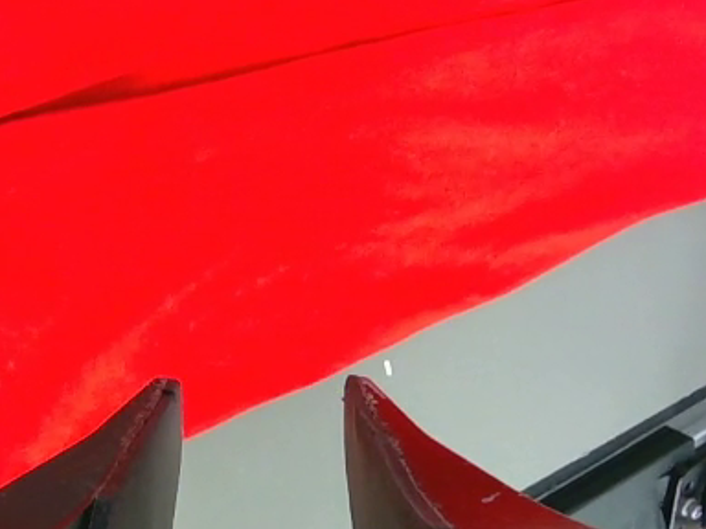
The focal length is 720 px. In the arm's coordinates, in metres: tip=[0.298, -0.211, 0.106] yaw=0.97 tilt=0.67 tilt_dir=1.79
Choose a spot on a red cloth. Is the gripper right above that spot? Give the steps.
Red cloth: pixel (216, 125)
Going straight down, the gripper lands at: (128, 270)
Offset right in the image ≈ 0.030 m
Offset up in the image ≈ 0.041 m
Image right, in the arm's axes = (cos(yaw), sin(yaw)) = (cos(0.97), sin(0.97)) = (0.565, 0.825)
Image up, in the arm's axes = (-sin(yaw), cos(yaw)) = (-0.825, 0.565)
Move = offset right × image right + offset up × image up = 0.030 × (0.565, 0.825) + 0.041 × (-0.825, 0.565) = (-0.017, 0.048) m
Target = tip + move = (0.298, -0.211) + (-0.017, 0.048) = (0.281, -0.163) m
Distance to move = √((-0.017)² + 0.048²) = 0.051 m
Lined up (within 0.02 m)? 0.051 ≥ 0.02, so no
